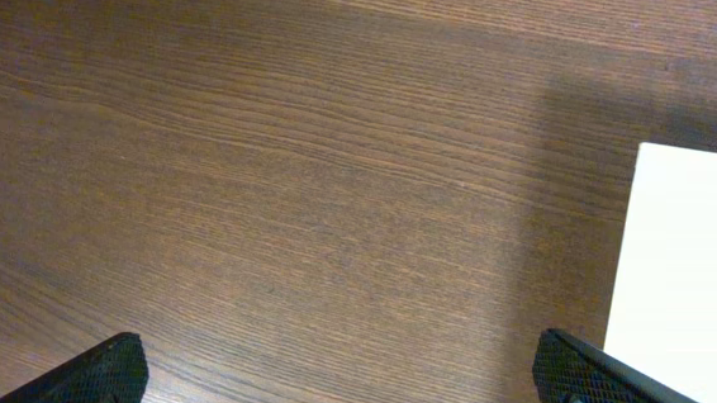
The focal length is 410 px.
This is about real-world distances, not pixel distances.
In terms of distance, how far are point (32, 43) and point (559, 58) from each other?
380 millimetres

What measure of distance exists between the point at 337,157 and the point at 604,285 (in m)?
0.177

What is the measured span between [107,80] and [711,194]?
14.78 inches

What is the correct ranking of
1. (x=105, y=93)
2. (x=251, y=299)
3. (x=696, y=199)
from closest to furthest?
(x=696, y=199) < (x=251, y=299) < (x=105, y=93)

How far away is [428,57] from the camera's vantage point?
10.55 inches

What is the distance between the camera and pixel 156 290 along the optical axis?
275 millimetres

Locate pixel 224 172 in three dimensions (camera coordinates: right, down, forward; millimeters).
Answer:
(-91, -19, 277)

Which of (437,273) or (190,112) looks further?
(190,112)

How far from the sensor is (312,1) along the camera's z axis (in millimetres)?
282

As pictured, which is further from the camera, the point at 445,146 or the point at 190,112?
the point at 190,112

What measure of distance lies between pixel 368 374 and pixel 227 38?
24.5cm

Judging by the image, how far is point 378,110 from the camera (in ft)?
0.881

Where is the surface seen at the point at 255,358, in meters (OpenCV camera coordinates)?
(-0.067, 0.102, 0.263)

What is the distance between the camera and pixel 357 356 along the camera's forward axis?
0.255m

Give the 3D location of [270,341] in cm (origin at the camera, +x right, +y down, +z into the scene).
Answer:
(-5.7, 9.1, 26.2)

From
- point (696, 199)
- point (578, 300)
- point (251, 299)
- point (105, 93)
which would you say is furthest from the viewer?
point (105, 93)

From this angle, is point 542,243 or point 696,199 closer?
point 696,199

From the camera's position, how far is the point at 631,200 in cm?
20.2

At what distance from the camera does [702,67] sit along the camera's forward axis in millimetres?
248

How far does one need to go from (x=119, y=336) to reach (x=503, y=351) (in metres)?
0.219

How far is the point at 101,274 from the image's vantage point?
0.921 feet

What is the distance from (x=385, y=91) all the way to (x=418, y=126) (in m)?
0.031

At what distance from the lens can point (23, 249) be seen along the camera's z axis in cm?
29.0
